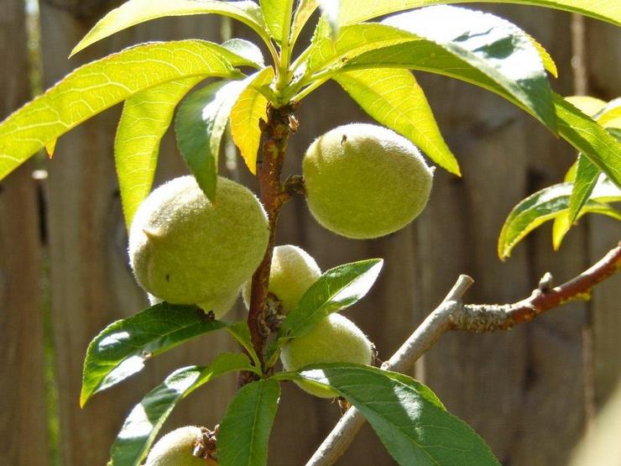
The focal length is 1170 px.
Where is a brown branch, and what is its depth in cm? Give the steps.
Position in the image: (273, 209)
Edges: (242, 383), (280, 108)
Apparent size = sqrt((280 - 242)^2 + (383 - 108)^2) = 278 px
True size: about 7.9 cm
Distance = focal length * true size / apparent size = 1170 * 7.9 / 278 = 33.2 cm
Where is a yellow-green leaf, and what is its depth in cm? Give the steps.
Position in the image: (144, 139)
Edges: (126, 223), (166, 82)
Apparent size = sqrt((166 - 126)^2 + (223 - 82)^2) = 147 px
True size: about 4.4 cm
Distance = focal length * true size / apparent size = 1170 * 4.4 / 147 = 35.0 cm
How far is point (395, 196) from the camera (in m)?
0.338
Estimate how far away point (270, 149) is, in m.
0.330
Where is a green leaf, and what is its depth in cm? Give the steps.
Position in the image: (443, 47)
Edges: (322, 34), (544, 70)
Apparent size = sqrt((544 - 322)^2 + (70 - 34)^2) = 225 px
True size: about 5.4 cm
Distance = focal length * true size / apparent size = 1170 * 5.4 / 225 = 28.1 cm
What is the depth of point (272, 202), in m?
0.335
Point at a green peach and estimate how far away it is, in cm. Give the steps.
Position in the image: (197, 242)
Edges: (130, 264), (266, 220)
Apparent size = sqrt((266 - 130)^2 + (264 - 220)^2) = 143 px
True size: about 3.8 cm
Distance = focal length * true size / apparent size = 1170 * 3.8 / 143 = 31.1 cm
